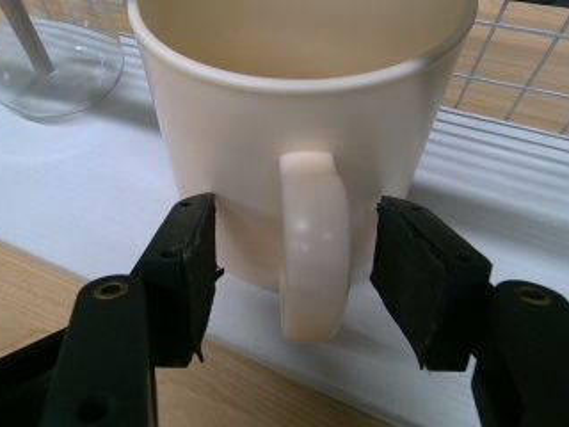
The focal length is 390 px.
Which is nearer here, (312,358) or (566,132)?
(312,358)

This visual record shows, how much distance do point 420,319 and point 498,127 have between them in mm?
152

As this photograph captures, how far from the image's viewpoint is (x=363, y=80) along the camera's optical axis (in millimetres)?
71

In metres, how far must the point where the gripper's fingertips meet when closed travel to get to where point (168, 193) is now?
0.081

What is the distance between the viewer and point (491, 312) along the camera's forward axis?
70mm

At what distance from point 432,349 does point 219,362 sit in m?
0.090

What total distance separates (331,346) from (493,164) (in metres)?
0.115

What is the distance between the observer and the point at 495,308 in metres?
0.069

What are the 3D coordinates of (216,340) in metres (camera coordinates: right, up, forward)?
(-0.025, -0.047, 0.141)

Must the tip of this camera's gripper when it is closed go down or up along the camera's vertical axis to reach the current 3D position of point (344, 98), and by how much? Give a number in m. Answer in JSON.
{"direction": "up", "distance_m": 0.028}

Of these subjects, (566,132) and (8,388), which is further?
(566,132)

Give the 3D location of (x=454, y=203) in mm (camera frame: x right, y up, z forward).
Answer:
(72, 4, 169)

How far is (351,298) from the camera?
0.139 m

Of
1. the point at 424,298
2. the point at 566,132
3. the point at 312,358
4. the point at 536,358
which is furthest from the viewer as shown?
the point at 566,132

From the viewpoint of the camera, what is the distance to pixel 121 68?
20.7cm

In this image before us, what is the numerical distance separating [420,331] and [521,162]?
0.137 metres

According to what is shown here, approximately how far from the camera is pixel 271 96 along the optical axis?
0.072 metres

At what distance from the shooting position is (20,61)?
16.4 cm

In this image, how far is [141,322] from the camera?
0.194 feet

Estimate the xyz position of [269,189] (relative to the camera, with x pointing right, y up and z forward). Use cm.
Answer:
(-0.4, 0.6, 9.0)

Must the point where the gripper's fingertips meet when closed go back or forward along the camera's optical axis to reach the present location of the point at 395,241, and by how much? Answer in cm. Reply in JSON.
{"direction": "back", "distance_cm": 2.1}

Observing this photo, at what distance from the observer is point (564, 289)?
5.80 inches

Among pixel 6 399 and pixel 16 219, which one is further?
pixel 16 219

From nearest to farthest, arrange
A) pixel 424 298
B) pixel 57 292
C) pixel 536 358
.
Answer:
pixel 536 358 → pixel 424 298 → pixel 57 292

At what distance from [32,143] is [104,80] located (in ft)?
0.157

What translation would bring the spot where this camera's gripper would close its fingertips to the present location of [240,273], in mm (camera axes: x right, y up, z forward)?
(-19, -15, 27)

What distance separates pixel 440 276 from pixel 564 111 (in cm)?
21.2
